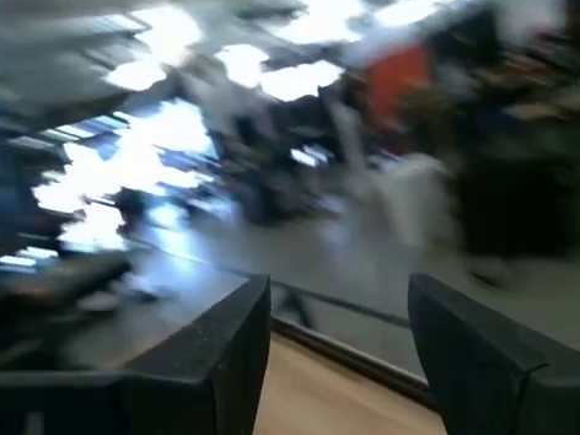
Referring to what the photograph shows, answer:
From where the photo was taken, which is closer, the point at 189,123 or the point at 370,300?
the point at 370,300

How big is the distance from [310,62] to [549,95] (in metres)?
2.608

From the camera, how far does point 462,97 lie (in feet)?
9.210

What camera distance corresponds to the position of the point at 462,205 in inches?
96.22

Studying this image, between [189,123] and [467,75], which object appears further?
[189,123]

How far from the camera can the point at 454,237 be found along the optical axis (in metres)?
2.978

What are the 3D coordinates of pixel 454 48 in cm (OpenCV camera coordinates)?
(117.1, -120.3, 278.7)

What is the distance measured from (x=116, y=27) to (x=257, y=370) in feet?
15.366

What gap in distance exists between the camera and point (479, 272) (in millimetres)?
2319

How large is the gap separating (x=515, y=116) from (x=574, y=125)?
17.08 inches

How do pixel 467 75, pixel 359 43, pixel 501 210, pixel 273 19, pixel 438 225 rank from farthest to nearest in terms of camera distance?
pixel 273 19, pixel 359 43, pixel 438 225, pixel 467 75, pixel 501 210

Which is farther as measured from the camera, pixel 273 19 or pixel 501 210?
pixel 273 19

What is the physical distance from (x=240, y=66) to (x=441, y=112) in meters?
2.596

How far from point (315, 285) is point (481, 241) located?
3.978 feet

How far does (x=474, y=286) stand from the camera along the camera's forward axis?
2.251 meters

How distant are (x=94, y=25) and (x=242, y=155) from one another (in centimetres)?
201.1

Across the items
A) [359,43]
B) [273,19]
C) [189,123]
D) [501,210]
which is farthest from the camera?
[189,123]

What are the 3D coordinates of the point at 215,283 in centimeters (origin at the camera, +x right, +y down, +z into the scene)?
(-67.6, 60.4, 369.2)

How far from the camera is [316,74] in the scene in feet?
14.701

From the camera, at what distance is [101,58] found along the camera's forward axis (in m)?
4.109

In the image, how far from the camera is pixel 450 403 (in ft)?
0.266

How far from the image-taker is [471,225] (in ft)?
8.046

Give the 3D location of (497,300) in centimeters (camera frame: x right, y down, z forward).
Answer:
(110.0, 44.0, 205.9)
